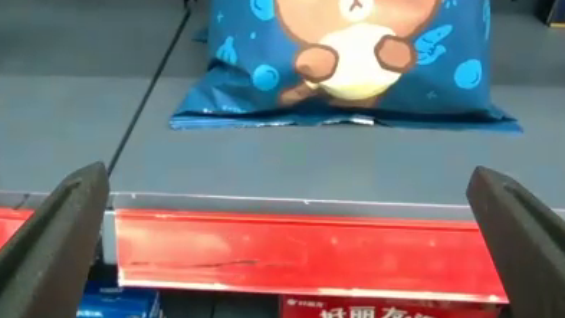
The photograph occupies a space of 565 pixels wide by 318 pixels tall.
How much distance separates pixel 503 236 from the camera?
108mm

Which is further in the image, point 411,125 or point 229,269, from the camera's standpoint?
point 411,125

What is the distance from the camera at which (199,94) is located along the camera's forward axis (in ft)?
0.95

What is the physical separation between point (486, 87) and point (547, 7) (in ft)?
0.70

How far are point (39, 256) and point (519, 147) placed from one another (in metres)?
0.27

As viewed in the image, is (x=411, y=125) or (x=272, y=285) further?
(x=411, y=125)

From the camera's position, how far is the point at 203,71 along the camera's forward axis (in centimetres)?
35.3

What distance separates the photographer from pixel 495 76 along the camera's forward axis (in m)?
0.36

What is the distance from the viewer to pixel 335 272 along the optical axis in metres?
0.24

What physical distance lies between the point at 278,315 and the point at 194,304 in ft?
0.40

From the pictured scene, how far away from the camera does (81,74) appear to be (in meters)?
0.34

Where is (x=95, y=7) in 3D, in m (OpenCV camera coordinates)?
(-0.184, -0.148, 0.457)

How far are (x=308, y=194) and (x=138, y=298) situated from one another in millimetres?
353

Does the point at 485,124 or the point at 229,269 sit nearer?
the point at 229,269

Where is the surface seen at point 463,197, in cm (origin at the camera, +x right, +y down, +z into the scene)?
(9.3, 2.0, 24.3)

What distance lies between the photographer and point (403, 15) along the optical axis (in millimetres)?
253

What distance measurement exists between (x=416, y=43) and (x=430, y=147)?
0.201ft

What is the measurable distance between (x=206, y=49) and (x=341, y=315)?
367mm

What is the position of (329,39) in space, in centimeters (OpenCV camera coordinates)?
(2.5, -6.3, 25.4)

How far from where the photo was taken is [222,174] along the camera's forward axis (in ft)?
0.82

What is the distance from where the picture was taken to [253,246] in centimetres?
23.1
